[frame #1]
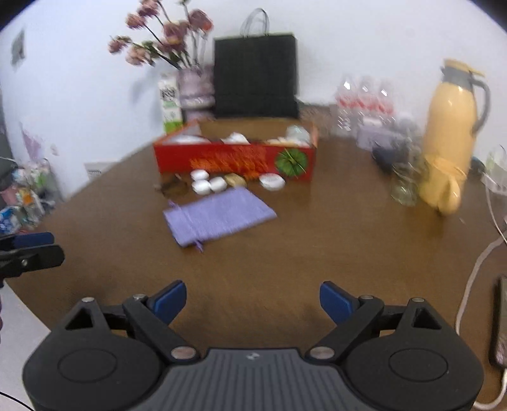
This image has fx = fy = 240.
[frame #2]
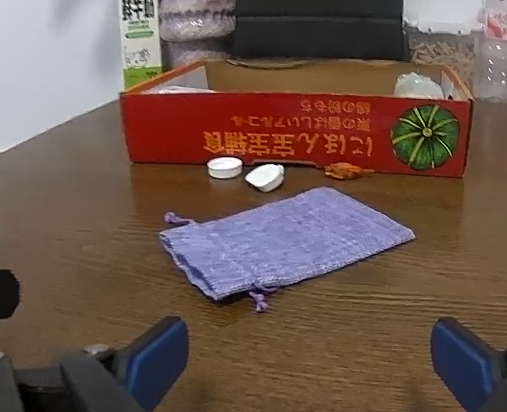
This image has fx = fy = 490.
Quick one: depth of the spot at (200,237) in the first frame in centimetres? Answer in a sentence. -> The distance from the camera to the spot at (200,237) in the first frame is 29.7 centimeters.
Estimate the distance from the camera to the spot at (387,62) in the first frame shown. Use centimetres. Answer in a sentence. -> From where the picture was taken, the spot at (387,62) in the first frame shown is about 51.0 centimeters away.
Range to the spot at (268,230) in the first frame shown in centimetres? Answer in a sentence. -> Measured from the camera, the spot at (268,230) in the first frame shown is 31.7 centimeters away.
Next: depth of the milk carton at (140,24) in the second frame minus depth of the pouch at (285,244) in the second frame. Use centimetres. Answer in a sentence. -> The front-to-back separation from the pouch at (285,244) in the second frame back to the milk carton at (140,24) in the second frame is 47.7 centimeters.
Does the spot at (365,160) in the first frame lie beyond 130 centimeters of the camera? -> no
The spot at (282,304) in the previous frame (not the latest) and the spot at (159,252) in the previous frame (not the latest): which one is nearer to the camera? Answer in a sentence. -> Depth-wise, of the spot at (282,304) in the previous frame (not the latest) and the spot at (159,252) in the previous frame (not the latest), the nearer is the spot at (282,304) in the previous frame (not the latest).
